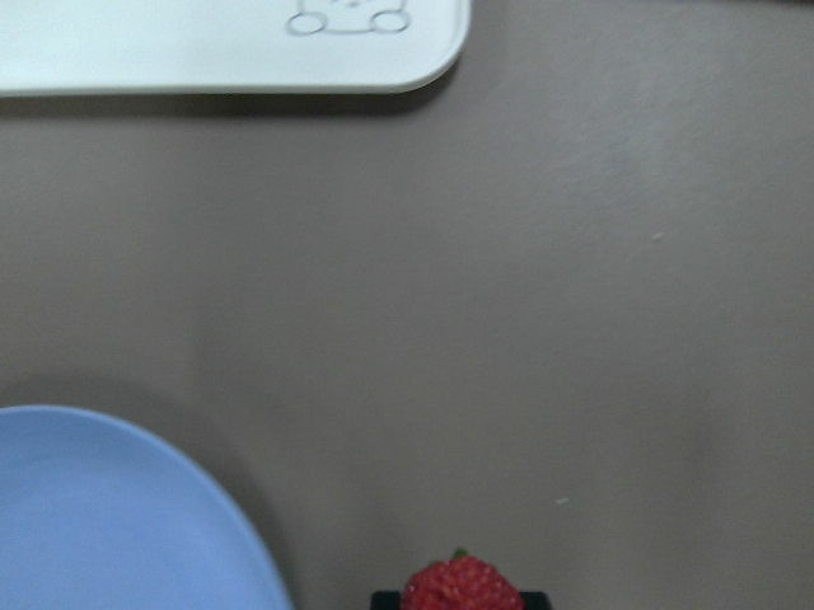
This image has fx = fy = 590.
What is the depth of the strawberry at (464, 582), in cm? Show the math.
True span ~ 2.5 cm
Edge pixels: (407, 582), (509, 582)
Apparent span = 509 - 407 = 102 px
Distance = focal length * true span / apparent span = 590 * 2.5 / 102 = 14.5 cm
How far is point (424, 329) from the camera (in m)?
0.248
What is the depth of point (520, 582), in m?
0.225
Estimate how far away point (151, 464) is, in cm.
23.7
